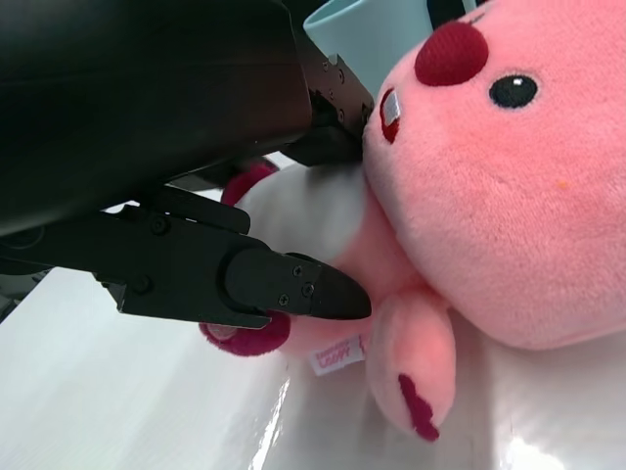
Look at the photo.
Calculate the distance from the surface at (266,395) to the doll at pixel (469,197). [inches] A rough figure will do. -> About 5 inches.
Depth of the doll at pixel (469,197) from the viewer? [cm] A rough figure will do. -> About 10 centimetres.
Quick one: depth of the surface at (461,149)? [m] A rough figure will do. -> About 0.10 metres.
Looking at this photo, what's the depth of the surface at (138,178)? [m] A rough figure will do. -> About 0.06 metres.
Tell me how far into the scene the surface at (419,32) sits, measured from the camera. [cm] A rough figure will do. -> About 24 centimetres.
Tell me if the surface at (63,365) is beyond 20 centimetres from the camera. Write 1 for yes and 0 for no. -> 1
